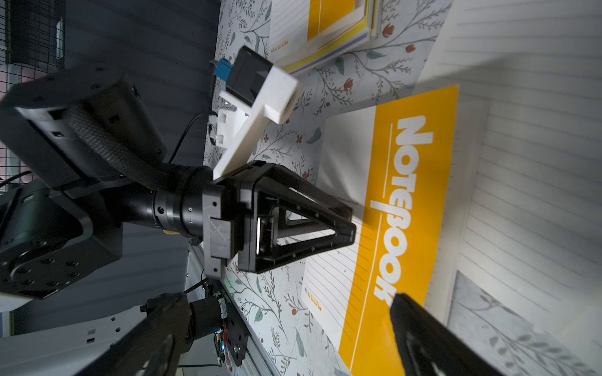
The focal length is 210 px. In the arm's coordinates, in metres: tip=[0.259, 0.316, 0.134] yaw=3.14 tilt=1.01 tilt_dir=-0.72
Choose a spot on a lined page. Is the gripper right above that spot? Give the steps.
Lined page: at (519, 51)
Where the gripper would land: (401, 266)
Gap right in the picture: about 0.075 m
Gap up in the picture: about 0.132 m
Picture right, in the arm's axes = (cos(yaw), sin(yaw)) = (cos(3.14), sin(3.14)) = (-1.000, 0.002)
Picture up, in the arm's axes = (-sin(yaw), cos(yaw)) = (-0.002, -1.000)
Move = gap right * picture right + gap up * picture up = 0.075 * (-1.000, 0.002) + 0.132 * (-0.002, -1.000) = (-0.075, -0.132) m
Goal = tip + move = (0.259, 0.316) + (-0.075, -0.132) = (0.184, 0.184) m
Distance to move = sqrt((-0.075)^2 + (-0.132)^2) = 0.152 m
Lined up (within 0.02 m)? 0.152 >= 0.02, so no
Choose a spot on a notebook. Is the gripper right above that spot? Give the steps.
Notebook: at (408, 208)
Where the gripper would land: (401, 266)
Gap right in the picture: about 0.009 m
Gap up in the picture: about 0.042 m
Picture right, in the arm's axes = (cos(yaw), sin(yaw)) = (cos(3.14), sin(3.14)) = (-1.000, 0.002)
Picture up, in the arm's axes = (-sin(yaw), cos(yaw)) = (-0.002, -1.000)
Move = gap right * picture right + gap up * picture up = 0.009 * (-1.000, 0.002) + 0.042 * (-0.002, -1.000) = (-0.009, -0.042) m
Goal = tip + move = (0.259, 0.316) + (-0.009, -0.042) = (0.250, 0.274) m
Distance to move = sqrt((-0.009)^2 + (-0.042)^2) = 0.043 m
Lined up (within 0.02 m)? 0.043 >= 0.02, so no
